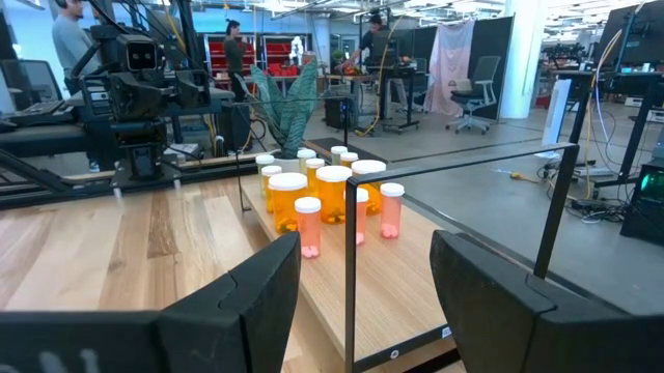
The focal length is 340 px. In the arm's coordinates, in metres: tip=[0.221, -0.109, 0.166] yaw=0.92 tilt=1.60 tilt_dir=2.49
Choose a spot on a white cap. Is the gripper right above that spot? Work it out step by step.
White cap: pixel (292, 180)
Going straight down, the gripper lands: below the image
Error right in the image ~ -0.064 m
Error up in the image ~ 0.274 m
Image right, in the arm's axes = (cos(yaw), sin(yaw)) = (cos(0.92), sin(0.92)) = (0.606, 0.796)
Image up, in the arm's axes = (-sin(yaw), cos(yaw)) = (-0.796, 0.606)
Move = error right * image right + error up * image up = -0.064 * (0.606, 0.796) + 0.274 * (-0.796, 0.606) = (-0.257, 0.115) m
New position = tip + move = (0.221, -0.109) + (-0.257, 0.115) = (-0.036, 0.006) m
Length of the move = sqrt((-0.257)**2 + 0.115**2) = 0.282 m
Lined up (within 0.02 m)? 0.282 >= 0.02, so no
